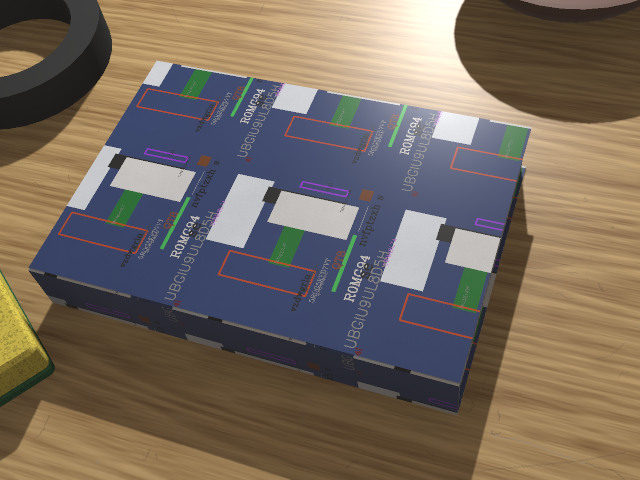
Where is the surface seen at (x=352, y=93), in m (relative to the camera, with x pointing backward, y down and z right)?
(-0.461, -0.081, 0.018)

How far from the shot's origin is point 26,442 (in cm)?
36.6

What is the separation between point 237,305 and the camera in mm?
358

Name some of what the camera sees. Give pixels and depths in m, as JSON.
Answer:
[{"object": "book", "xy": [295, 229], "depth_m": 0.376}]

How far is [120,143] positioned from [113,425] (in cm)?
14.0

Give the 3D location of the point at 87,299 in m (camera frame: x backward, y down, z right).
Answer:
(-0.387, 0.028, -0.108)

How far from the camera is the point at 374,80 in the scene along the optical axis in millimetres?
465

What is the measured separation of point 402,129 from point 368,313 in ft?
0.334

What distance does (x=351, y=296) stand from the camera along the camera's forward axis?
354mm

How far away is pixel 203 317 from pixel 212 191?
0.221 ft

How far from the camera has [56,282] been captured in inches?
15.05

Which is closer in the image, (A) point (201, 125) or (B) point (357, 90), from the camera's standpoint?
(A) point (201, 125)

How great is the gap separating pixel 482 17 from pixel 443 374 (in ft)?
0.797

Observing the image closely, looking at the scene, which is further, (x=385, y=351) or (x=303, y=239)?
(x=303, y=239)

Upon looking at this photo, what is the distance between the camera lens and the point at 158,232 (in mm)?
384

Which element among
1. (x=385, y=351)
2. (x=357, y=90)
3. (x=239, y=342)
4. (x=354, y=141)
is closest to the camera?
(x=385, y=351)

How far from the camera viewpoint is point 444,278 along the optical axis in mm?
353

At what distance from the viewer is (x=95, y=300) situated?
384 mm
